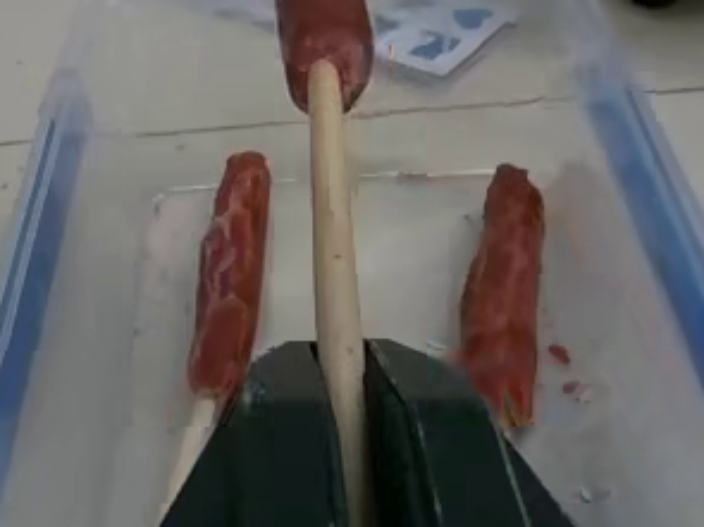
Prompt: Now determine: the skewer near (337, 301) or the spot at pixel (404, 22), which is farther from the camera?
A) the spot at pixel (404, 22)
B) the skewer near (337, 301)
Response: A

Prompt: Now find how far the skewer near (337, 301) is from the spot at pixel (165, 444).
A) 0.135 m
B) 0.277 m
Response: A

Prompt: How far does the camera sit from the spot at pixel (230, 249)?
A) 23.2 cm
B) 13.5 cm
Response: A

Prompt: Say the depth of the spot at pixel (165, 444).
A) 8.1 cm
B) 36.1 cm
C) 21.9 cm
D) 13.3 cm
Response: C

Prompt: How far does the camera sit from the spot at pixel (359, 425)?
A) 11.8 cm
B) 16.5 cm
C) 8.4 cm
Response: C

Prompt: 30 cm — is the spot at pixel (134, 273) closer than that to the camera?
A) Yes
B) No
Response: A

